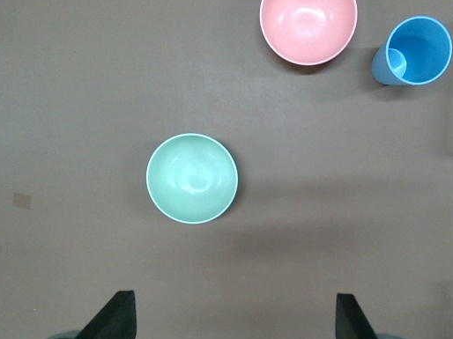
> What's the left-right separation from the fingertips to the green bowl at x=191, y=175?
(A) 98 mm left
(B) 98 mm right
(A) 98 mm left
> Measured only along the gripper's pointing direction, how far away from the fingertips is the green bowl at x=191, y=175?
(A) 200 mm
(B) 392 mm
(B) 392 mm
